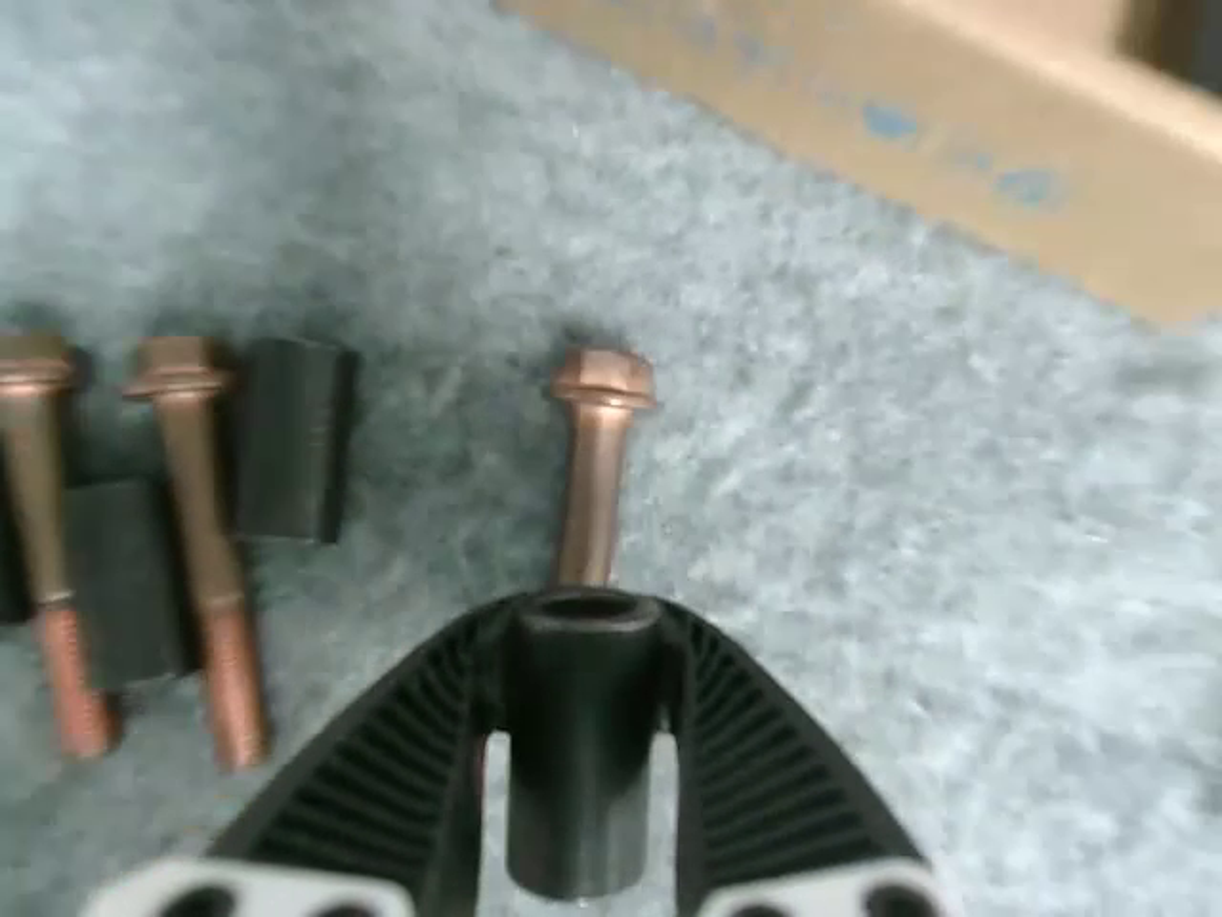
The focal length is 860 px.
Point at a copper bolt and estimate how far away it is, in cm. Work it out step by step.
Pixel: (176, 373)
Edges: (171, 336), (218, 757)
Size in pixels = sqrt((218 - 171)**2 + (757 - 336)**2) = 424 px
Actual size ~ 7.1 cm
Depth = focal length * actual size / size in pixels = 860 * 7.1 / 424 = 14.4 cm
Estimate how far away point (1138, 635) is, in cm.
14.6
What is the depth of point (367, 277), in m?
0.153
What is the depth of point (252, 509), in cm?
13.8
